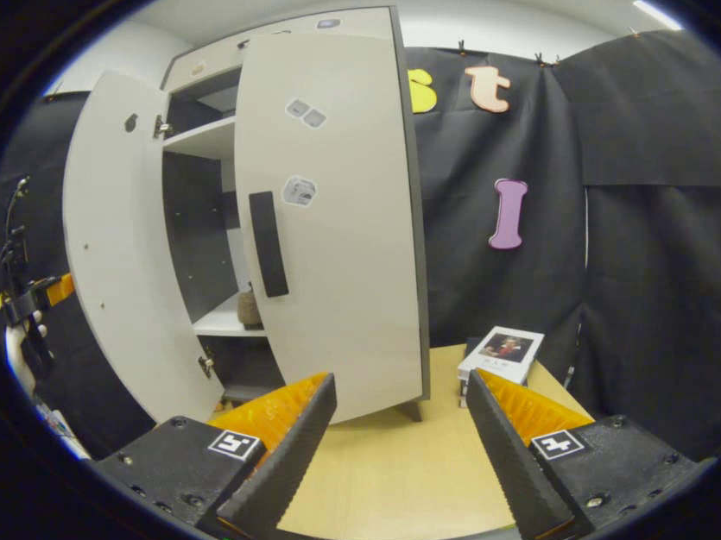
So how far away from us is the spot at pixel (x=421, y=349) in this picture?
Roughly 460 mm
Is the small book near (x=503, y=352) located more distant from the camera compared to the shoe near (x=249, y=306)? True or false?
True
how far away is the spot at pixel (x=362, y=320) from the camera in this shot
Roughly 408 mm
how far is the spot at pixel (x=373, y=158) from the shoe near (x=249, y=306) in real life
Roughly 370 mm
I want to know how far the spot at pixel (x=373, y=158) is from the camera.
Roughly 359 mm
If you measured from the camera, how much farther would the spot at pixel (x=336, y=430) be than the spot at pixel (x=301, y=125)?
Roughly 246 mm
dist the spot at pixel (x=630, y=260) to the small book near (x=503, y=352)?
Roughly 610 mm
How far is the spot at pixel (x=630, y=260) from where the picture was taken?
Roughly 594 mm
